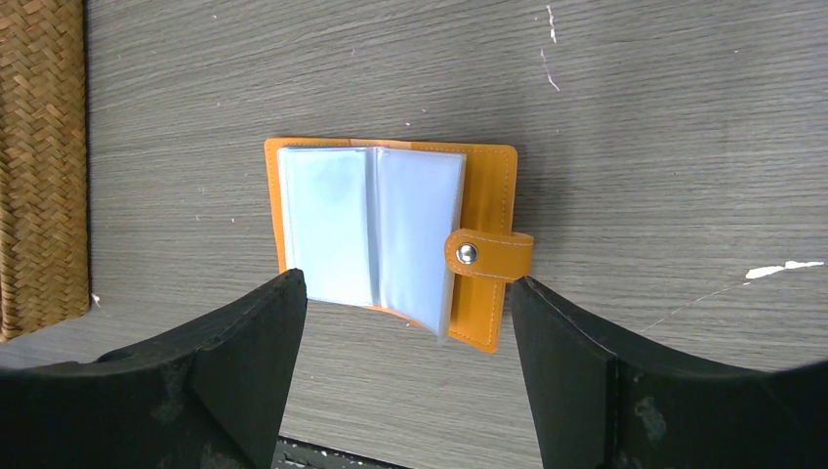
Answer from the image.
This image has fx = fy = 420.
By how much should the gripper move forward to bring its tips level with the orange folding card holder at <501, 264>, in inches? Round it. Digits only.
1

